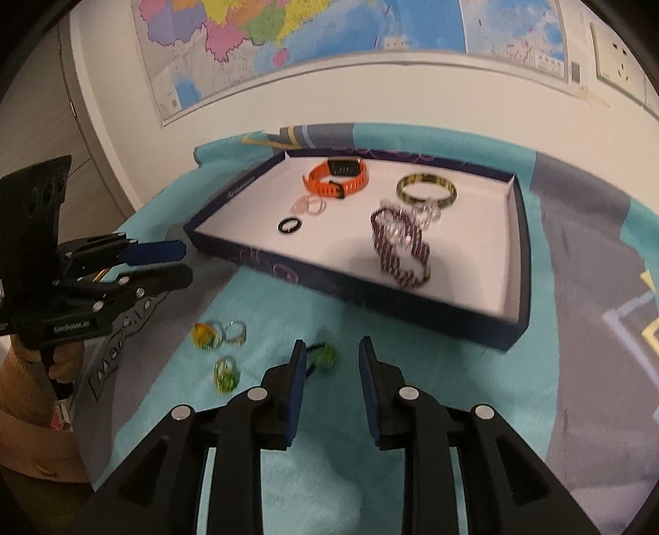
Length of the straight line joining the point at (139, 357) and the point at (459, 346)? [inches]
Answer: I get 9.7 inches.
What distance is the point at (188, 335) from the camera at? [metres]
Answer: I'd estimate 0.174 metres.
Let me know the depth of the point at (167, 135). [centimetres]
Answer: Approximately 54.9 centimetres.
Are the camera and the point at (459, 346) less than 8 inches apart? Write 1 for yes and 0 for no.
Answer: 1
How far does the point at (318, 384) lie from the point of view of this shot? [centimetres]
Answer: Somewhere near 13.4 centimetres.
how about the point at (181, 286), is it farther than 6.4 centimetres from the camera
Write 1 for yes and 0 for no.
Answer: 1
